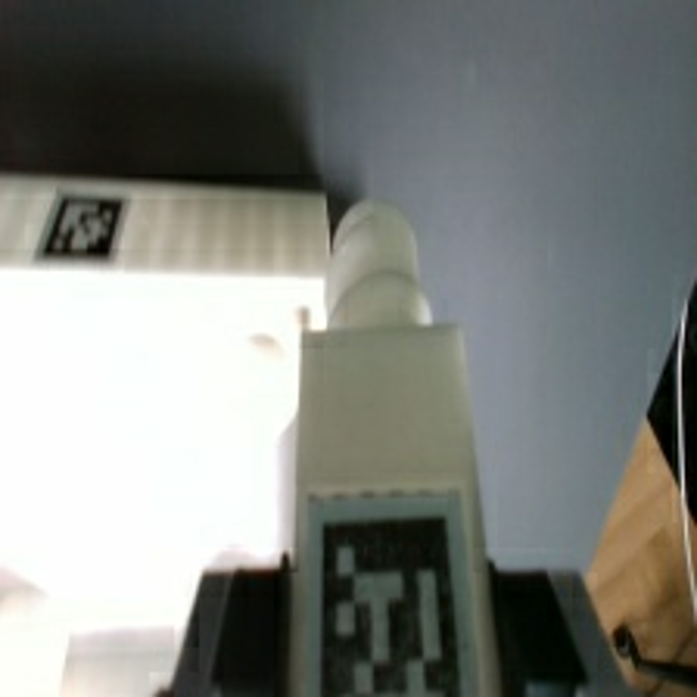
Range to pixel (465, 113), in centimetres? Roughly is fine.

19 cm

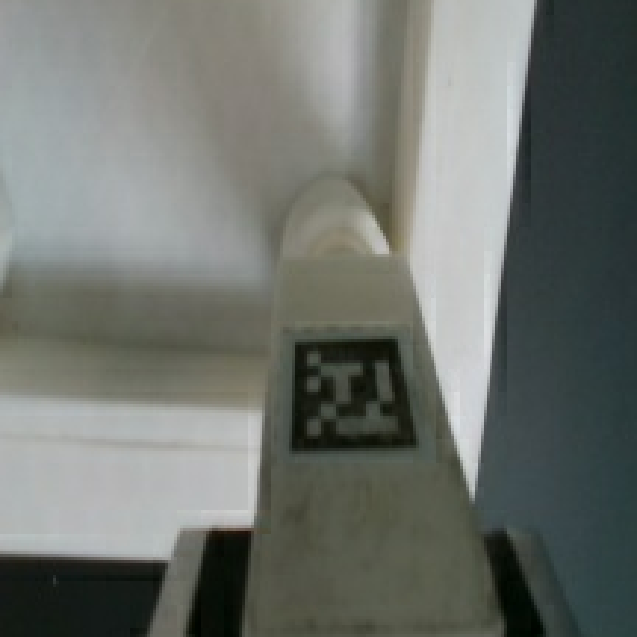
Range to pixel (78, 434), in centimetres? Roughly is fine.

13 cm

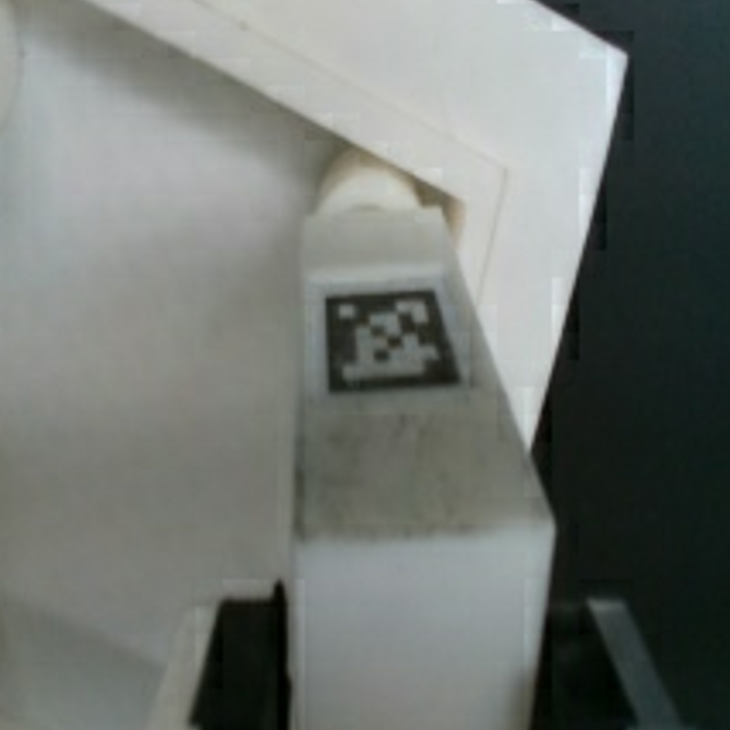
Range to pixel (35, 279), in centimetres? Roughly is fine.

16 cm

